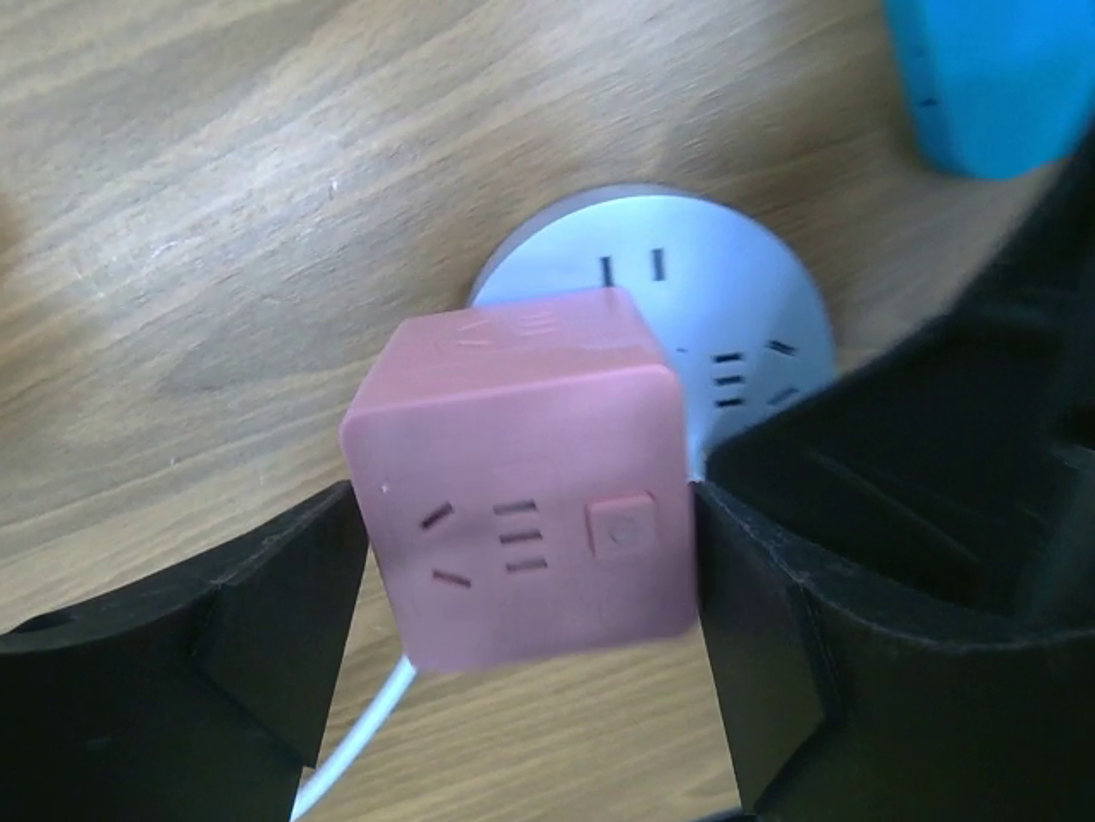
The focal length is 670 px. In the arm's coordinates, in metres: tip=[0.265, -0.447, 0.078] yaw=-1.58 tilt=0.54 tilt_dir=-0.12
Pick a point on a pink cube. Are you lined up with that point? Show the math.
Pink cube: at (510, 432)
Spot straight below the gripper: (526, 493)
Gap right in the image: about -0.003 m
Gap up in the image: about 0.026 m
Image right, in the arm's axes = (cos(yaw), sin(yaw)) = (cos(-1.58), sin(-1.58)) = (-0.009, -1.000)
Image up, in the arm's axes = (-sin(yaw), cos(yaw)) = (1.000, -0.009)
Move = gap right * image right + gap up * image up = -0.003 * (-0.009, -1.000) + 0.026 * (1.000, -0.009) = (0.026, 0.003) m
Target = tip + move = (0.265, -0.447) + (0.026, 0.003) = (0.291, -0.444) m
Length of the move = sqrt(0.026^2 + 0.003^2) = 0.026 m
Lined up (within 0.02 m)? 0.026 >= 0.02, so no
